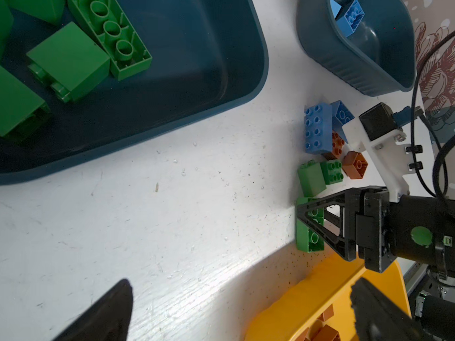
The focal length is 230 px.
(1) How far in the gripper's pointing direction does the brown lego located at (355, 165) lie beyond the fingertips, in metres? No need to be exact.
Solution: ~0.25 metres
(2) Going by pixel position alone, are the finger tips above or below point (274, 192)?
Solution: Below
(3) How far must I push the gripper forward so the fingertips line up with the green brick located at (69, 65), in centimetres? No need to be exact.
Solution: ~11 centimetres
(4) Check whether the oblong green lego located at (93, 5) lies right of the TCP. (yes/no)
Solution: No
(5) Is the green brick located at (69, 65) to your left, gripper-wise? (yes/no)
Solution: Yes
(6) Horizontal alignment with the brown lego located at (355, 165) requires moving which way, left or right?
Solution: Right
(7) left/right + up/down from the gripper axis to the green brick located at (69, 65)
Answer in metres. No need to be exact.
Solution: Left: 0.12 metres, then up: 0.07 metres
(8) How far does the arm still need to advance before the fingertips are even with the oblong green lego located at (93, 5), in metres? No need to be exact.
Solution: ~0.15 metres
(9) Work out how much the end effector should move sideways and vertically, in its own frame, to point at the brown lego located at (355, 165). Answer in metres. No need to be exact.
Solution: Right: 0.18 metres, then down: 0.08 metres
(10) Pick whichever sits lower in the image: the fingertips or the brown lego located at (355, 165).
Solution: The fingertips
